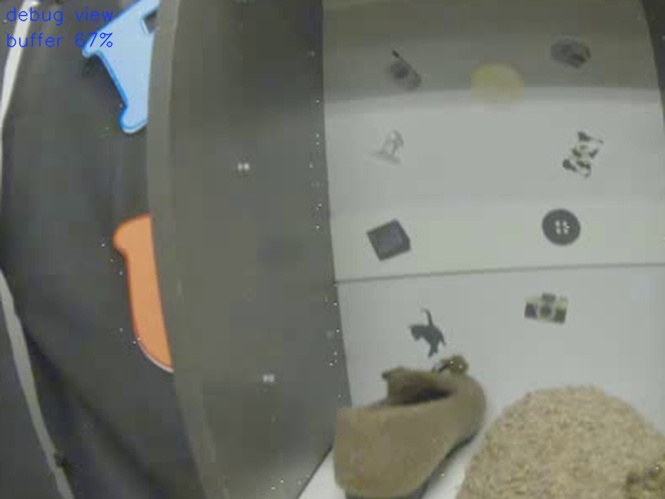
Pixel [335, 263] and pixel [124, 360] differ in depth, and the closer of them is pixel [335, 263].
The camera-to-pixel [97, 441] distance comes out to 869 mm.
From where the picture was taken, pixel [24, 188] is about 984 mm away.
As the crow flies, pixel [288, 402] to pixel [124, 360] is 563 mm.
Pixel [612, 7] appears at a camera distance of 503 mm.
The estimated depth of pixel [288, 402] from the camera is 396 mm.
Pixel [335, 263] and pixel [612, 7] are 448 mm apart.
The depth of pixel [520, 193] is 524 mm.
